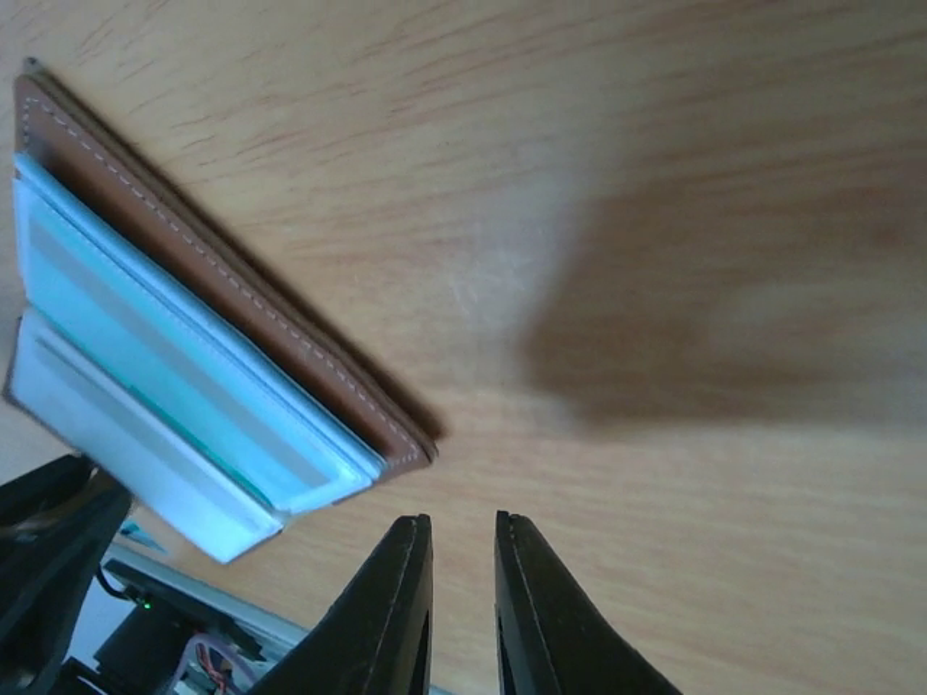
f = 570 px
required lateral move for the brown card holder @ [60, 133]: Left
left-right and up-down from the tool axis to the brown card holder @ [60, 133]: Left by 8 centimetres; up by 6 centimetres
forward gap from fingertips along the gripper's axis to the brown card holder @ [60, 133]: 4 centimetres
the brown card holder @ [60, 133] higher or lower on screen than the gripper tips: Higher
